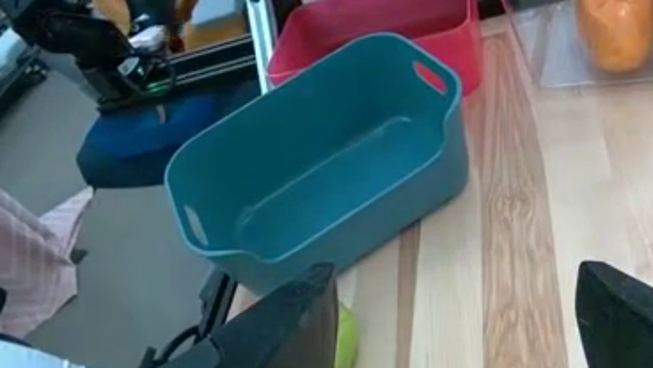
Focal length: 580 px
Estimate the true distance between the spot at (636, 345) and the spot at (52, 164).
~304.9cm

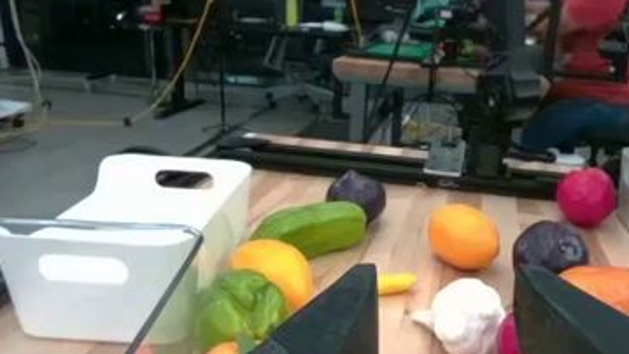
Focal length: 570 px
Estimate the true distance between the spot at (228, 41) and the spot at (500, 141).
~376.3cm

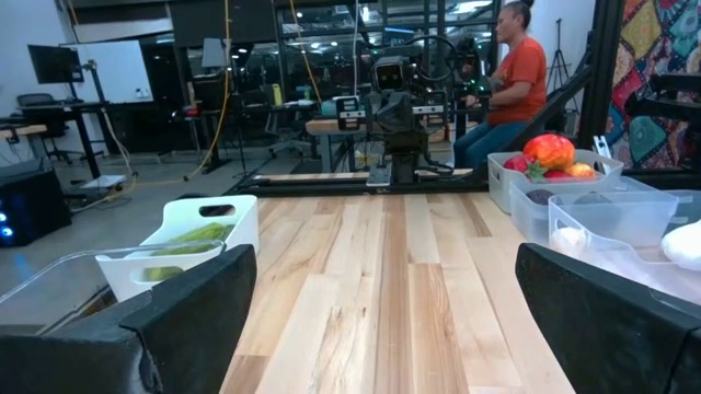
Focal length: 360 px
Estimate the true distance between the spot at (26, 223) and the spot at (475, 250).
~367.7cm

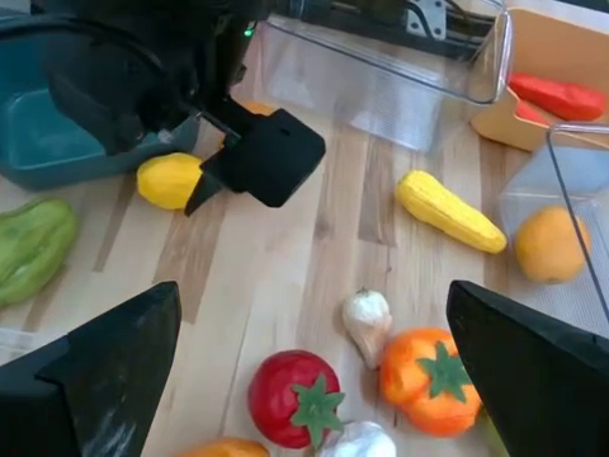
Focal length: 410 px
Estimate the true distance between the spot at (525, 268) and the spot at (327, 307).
~20.4cm

